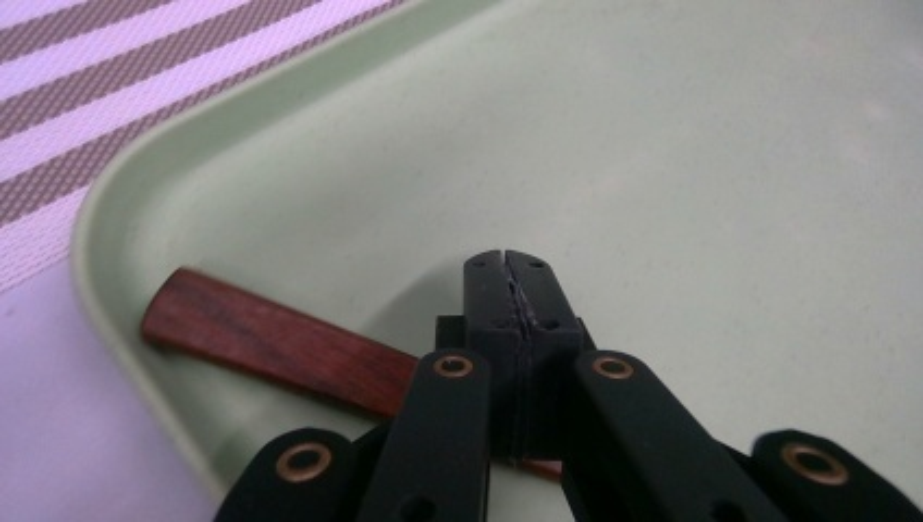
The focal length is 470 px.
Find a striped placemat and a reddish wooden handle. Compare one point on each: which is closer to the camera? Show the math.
Striped placemat: pixel (114, 61), depth ≈ 12.9 cm
Reddish wooden handle: pixel (210, 320), depth ≈ 10.1 cm
Comparison: 10.1 < 12.9
Answer: reddish wooden handle
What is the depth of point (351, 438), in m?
0.09
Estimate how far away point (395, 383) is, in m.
0.09
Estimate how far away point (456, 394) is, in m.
0.06
